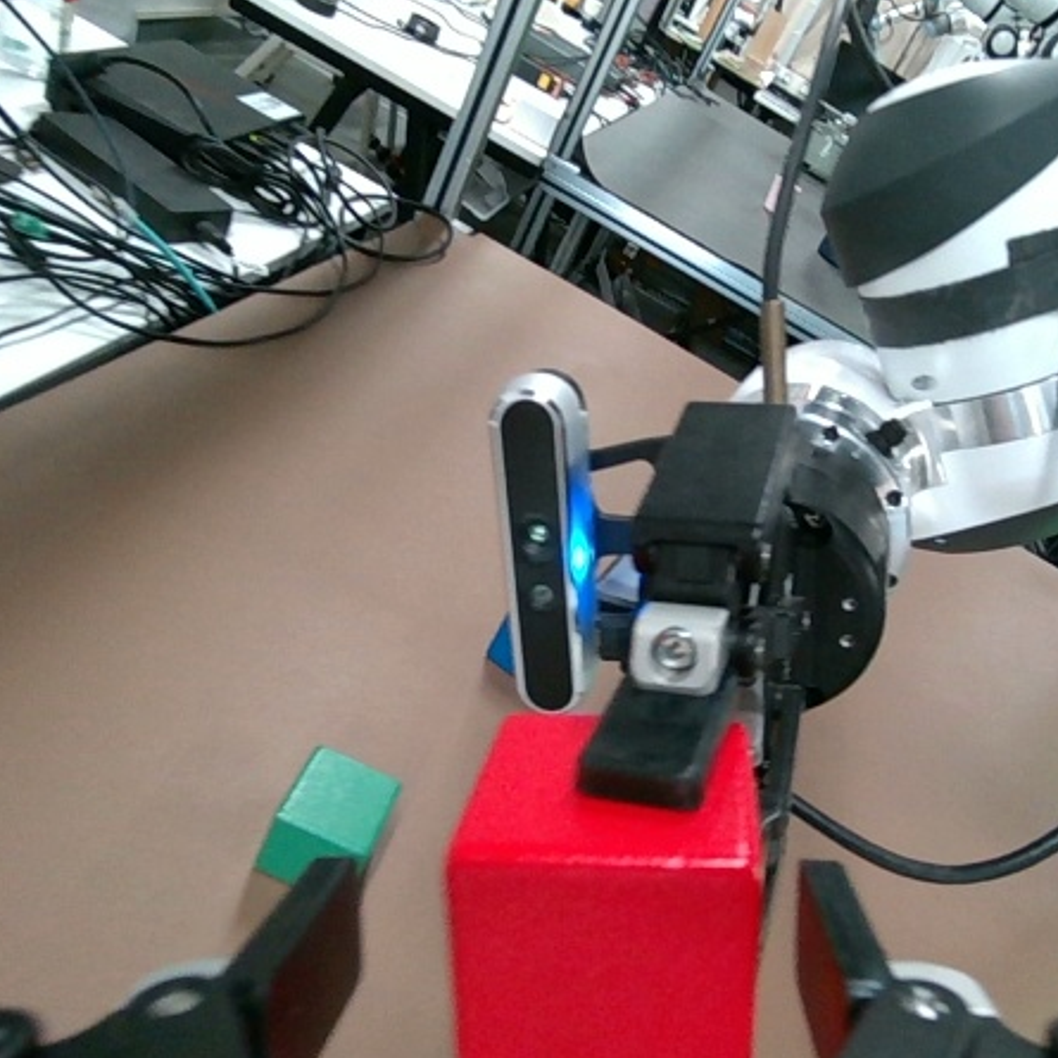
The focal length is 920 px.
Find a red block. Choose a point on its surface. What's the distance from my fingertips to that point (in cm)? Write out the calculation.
Where the fingertips would meet: pixel (579, 893), depth ~ 16.4 cm
Red block: pixel (607, 916), depth ~ 16.6 cm
Ahead = object depth - fingertip depth = 16.6 - 16.4 = 0.2 cm
Right of the fingertips ~ 0.5 cm
Down from the fingertips ~ 0.5 cm
Total distance = sqrt(ahead**2 + right**2 + down**2) = sqrt(0.2**2 + 0.5**2 + 0.5**2) = 0.7 cm
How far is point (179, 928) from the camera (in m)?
0.444
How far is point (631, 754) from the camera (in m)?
0.179
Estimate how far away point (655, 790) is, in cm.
17.4
